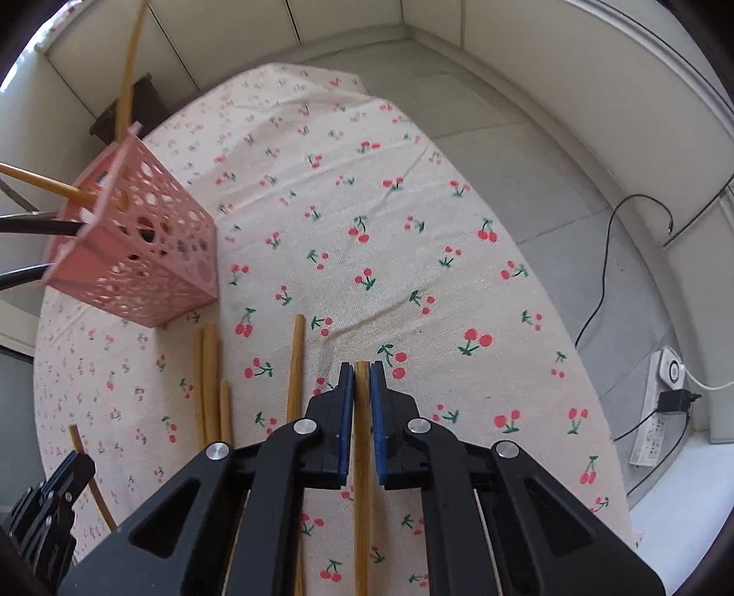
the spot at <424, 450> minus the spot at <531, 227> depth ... -356 mm
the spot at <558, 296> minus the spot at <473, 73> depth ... -232 mm
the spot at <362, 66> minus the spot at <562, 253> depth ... 287 mm
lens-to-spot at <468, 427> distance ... 120 mm
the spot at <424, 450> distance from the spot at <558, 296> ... 437 mm
